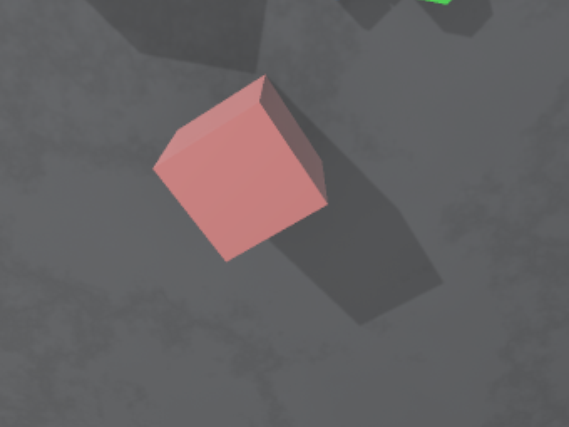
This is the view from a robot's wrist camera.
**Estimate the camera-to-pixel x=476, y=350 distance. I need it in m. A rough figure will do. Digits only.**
0.23

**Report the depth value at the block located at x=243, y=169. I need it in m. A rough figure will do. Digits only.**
0.16

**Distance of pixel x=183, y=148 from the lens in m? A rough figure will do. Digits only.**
0.16

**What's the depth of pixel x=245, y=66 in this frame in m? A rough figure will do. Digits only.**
0.18

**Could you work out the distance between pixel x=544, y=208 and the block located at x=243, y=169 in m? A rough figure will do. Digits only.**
0.12

